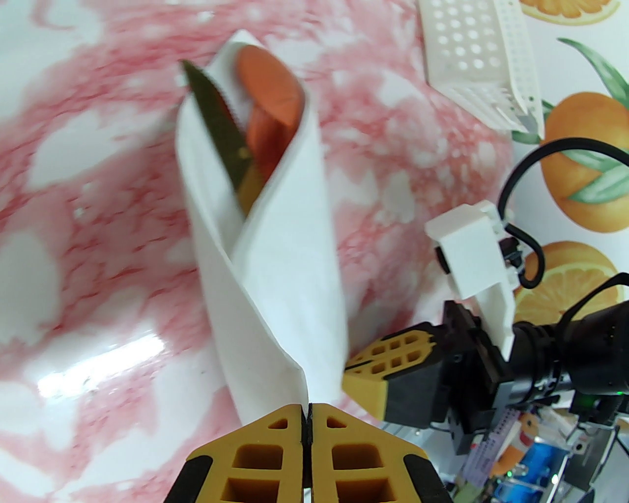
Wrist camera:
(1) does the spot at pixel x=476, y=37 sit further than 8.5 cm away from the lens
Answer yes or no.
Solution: Yes
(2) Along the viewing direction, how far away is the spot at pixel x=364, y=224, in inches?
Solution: 8.4 in
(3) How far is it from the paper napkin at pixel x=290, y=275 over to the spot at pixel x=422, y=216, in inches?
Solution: 6.4 in
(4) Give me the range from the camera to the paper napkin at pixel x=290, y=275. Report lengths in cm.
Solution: 15.1 cm
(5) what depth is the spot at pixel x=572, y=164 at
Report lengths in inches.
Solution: 17.4 in
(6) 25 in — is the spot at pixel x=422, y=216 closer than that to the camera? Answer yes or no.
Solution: Yes
